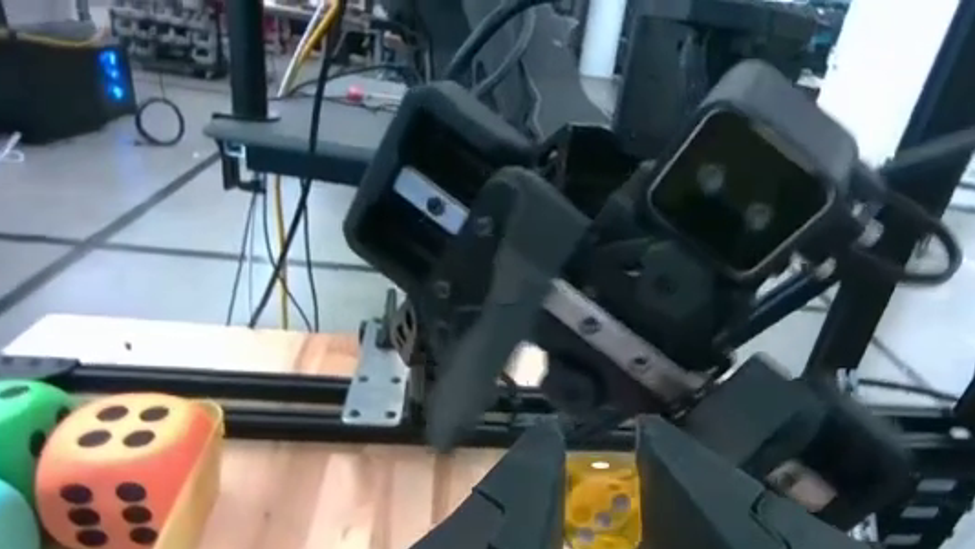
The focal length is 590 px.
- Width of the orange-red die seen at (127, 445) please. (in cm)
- Roughly 8.3 centimetres
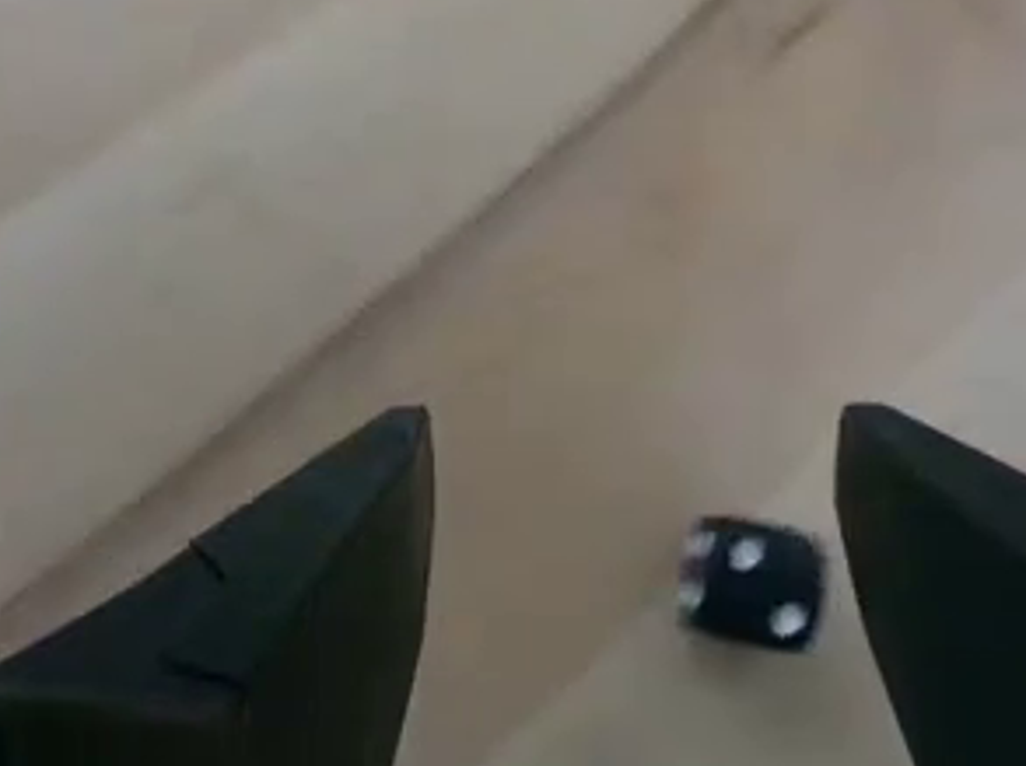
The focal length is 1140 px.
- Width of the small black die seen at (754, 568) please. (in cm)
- Roughly 1.5 centimetres
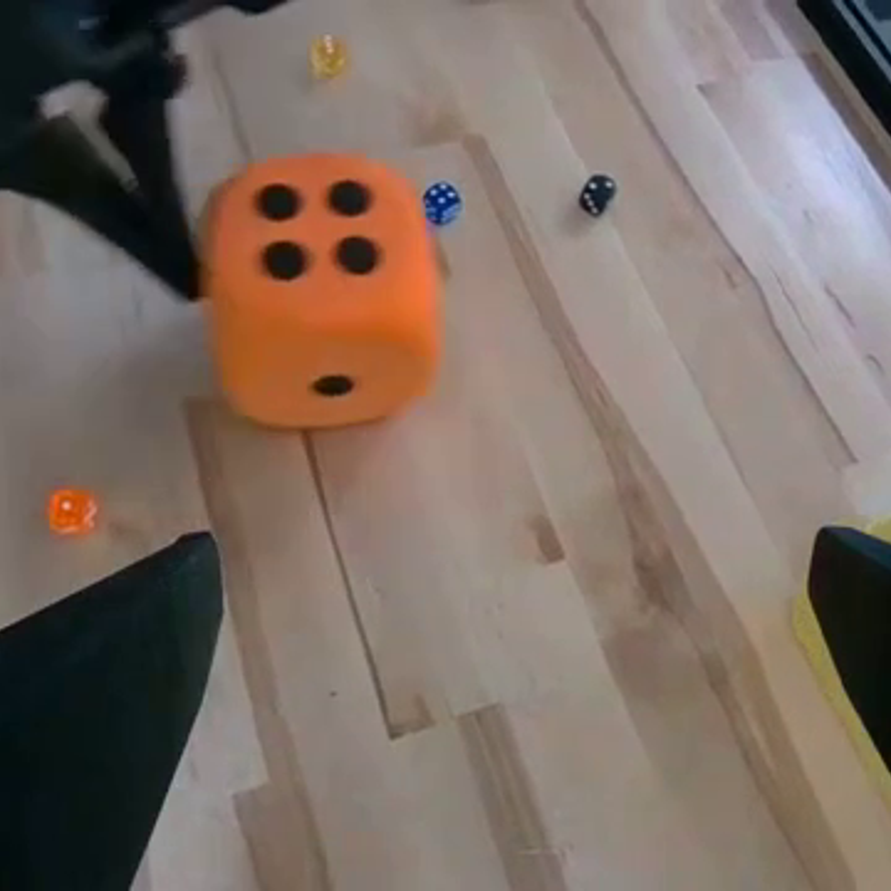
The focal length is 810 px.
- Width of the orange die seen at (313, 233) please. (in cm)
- Roughly 7.7 centimetres
